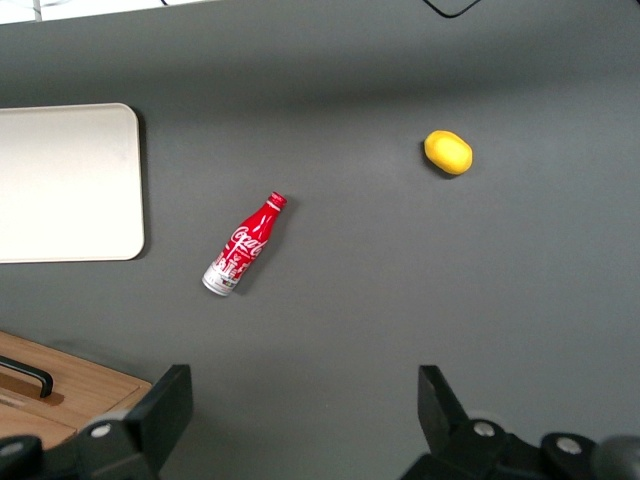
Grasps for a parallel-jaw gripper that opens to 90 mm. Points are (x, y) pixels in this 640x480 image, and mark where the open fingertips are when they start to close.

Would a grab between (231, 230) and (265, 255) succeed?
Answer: Yes

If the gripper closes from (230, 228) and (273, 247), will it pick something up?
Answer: Yes

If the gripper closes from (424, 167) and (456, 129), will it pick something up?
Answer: Yes

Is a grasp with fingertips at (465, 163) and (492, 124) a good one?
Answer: No

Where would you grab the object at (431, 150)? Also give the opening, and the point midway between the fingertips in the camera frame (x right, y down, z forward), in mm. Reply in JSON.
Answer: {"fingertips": [[432, 175], [460, 131]], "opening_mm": 87, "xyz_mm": [204, -146, 644]}

